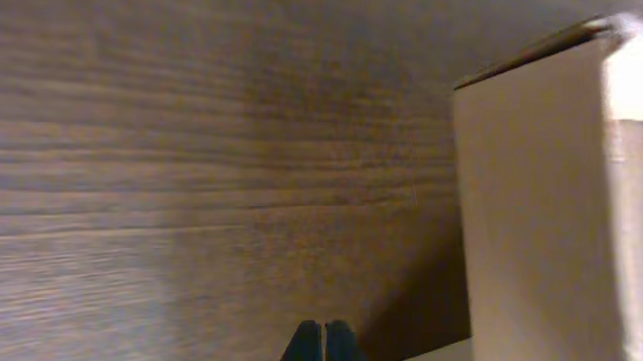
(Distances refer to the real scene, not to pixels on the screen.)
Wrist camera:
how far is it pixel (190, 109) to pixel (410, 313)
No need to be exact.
About 0.14m
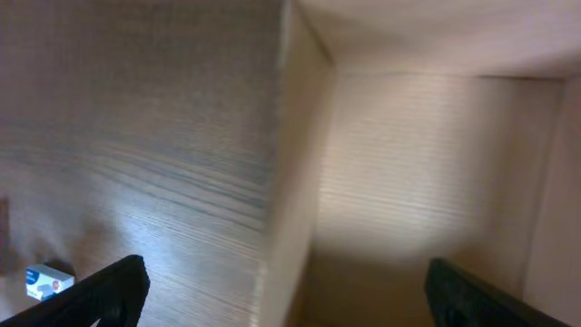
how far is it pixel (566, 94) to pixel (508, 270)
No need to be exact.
About 0.11m
